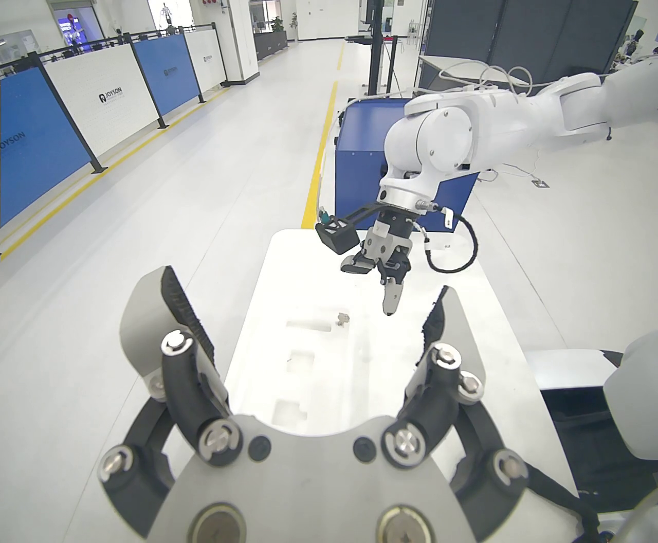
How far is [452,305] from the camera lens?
10.4 cm

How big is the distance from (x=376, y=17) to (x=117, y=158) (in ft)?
10.707

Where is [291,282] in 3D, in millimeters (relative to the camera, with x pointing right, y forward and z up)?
(-62, 646, -18)

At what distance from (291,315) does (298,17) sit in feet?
26.635

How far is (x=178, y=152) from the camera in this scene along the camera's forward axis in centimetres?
290.2

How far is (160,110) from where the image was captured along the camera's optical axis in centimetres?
358.3

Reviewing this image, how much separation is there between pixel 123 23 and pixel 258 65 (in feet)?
10.517

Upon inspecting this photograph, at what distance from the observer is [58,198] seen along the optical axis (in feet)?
7.875

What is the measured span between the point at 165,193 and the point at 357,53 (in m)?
6.371

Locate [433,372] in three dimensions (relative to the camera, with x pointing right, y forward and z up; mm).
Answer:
(38, 78, -31)

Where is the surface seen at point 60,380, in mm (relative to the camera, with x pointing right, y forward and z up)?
(-1262, 1120, -517)

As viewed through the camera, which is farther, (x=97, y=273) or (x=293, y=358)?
(x=97, y=273)

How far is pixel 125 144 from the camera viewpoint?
3.282 m

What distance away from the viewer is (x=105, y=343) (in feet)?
4.089

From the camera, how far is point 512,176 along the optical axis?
2.224 m

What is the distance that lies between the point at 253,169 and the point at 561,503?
2738mm

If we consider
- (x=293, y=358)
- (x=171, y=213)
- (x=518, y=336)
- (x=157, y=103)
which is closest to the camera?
(x=293, y=358)

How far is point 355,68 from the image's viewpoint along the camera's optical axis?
5.287m

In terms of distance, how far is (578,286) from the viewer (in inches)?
53.68

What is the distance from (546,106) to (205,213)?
2079 mm

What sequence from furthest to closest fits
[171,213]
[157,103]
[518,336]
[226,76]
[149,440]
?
[226,76], [157,103], [171,213], [518,336], [149,440]

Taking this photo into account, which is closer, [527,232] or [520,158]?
[527,232]

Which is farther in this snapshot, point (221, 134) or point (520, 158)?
point (221, 134)
